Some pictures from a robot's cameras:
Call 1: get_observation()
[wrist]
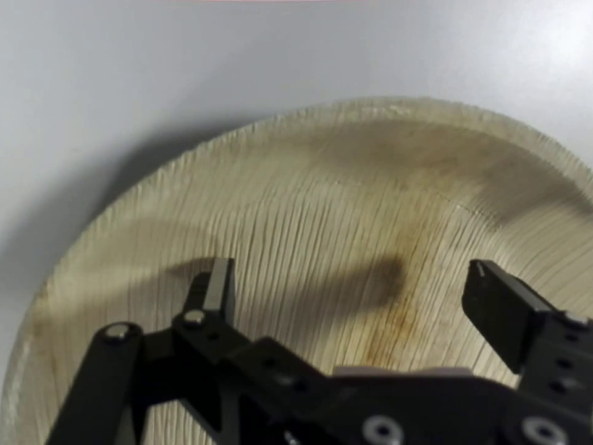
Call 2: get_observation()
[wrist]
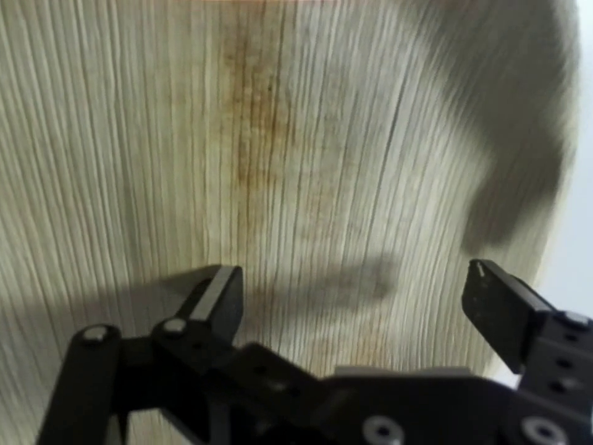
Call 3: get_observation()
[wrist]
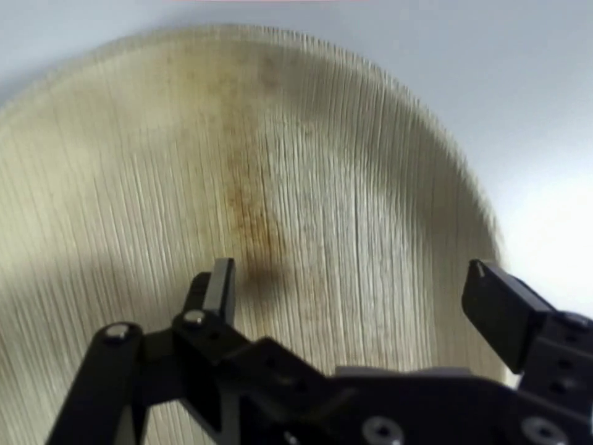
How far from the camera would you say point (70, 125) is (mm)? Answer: 157
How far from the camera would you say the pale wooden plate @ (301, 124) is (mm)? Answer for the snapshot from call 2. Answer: 140
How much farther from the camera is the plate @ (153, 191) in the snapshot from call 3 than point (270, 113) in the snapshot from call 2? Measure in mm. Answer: 34
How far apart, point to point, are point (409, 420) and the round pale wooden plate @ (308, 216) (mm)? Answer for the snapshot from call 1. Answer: 89
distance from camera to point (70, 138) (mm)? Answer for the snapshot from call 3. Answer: 159
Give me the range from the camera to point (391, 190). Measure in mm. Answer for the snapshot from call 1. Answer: 162
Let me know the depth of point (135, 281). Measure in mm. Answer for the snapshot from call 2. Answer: 141
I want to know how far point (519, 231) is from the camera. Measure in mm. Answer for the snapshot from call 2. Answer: 183
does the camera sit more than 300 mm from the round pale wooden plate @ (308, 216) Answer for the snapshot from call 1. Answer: Nope.
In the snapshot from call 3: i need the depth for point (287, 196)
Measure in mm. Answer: 181
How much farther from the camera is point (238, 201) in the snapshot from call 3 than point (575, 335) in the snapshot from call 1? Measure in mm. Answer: 62
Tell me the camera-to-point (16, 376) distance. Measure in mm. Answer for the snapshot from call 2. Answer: 140
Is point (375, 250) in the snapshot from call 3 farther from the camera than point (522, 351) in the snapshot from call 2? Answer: Yep.
